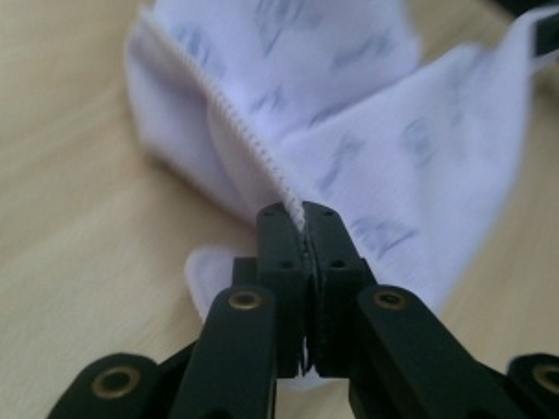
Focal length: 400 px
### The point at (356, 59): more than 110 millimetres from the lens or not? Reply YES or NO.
YES.

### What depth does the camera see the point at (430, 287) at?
Approx. 180 millimetres.

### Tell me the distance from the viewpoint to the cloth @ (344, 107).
Approx. 198 millimetres.

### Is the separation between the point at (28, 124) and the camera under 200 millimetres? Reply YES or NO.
YES.

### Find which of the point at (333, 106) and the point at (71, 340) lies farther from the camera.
The point at (333, 106).

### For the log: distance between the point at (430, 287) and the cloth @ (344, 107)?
Approx. 93 millimetres.

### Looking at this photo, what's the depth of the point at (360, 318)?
Approx. 69 millimetres.

